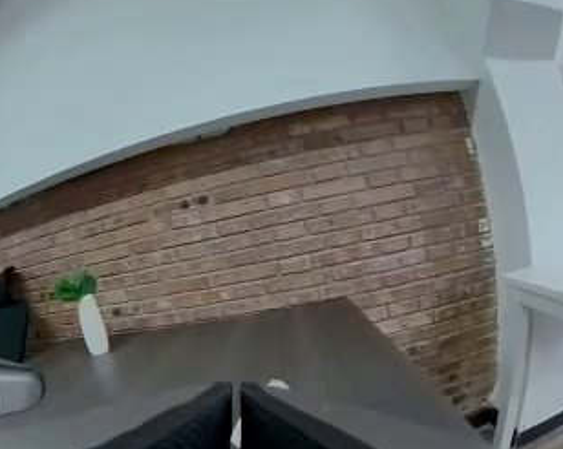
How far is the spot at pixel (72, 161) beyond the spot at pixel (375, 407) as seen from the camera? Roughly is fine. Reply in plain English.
Around 475 millimetres, I think.
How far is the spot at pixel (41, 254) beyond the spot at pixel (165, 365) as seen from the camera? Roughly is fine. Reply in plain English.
Around 354 millimetres, I think.
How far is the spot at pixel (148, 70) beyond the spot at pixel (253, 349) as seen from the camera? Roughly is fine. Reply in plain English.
Around 199 millimetres, I think.
